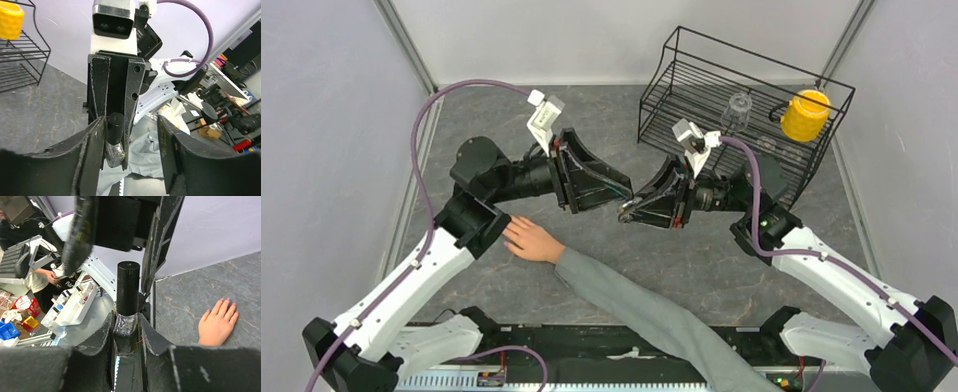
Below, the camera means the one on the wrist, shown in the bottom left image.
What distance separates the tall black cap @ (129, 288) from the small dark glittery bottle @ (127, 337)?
The real-world distance between the tall black cap @ (129, 288) and the small dark glittery bottle @ (127, 337) is approximately 0.035 meters.
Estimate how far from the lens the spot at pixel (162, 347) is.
From where the picture was taken, the spot at pixel (162, 347) is about 0.077 meters away.
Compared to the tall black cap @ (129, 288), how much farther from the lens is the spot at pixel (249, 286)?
Seen from the camera, the spot at pixel (249, 286) lies further off than the tall black cap @ (129, 288) by about 0.418 meters.
